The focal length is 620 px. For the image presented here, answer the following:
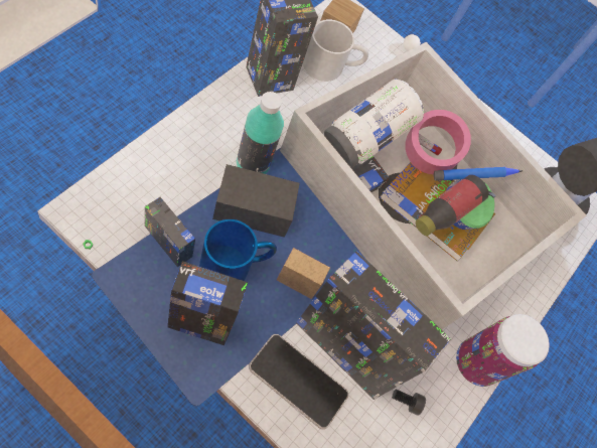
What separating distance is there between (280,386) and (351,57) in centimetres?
65.0

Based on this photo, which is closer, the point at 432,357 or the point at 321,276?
the point at 432,357

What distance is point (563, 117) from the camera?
2.183 m

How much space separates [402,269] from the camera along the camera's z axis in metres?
0.953

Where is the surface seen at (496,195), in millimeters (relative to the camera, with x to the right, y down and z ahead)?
(359, -51, 1133)

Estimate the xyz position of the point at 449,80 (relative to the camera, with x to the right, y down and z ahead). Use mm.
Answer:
(262, -250, 1085)

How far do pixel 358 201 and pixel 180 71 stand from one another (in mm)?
1149

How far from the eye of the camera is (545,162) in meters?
1.201

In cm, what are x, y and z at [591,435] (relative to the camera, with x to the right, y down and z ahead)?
(78.8, 56.9, 169.6)

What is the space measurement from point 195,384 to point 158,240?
0.731 feet

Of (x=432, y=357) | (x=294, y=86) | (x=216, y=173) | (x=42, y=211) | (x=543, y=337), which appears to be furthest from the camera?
(x=294, y=86)

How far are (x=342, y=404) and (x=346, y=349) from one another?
0.089 metres

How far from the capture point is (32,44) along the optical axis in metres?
1.831

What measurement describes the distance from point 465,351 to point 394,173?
33.2 cm

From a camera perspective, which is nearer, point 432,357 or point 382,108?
point 432,357

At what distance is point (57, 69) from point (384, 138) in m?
1.244

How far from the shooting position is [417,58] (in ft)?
3.626

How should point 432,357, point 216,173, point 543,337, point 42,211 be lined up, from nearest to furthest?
1. point 432,357
2. point 543,337
3. point 42,211
4. point 216,173

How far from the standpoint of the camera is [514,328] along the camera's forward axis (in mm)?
868

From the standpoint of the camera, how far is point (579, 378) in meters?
1.762

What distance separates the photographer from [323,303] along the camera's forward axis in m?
0.837

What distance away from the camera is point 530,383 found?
172.2 centimetres

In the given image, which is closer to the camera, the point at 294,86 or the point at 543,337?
the point at 543,337
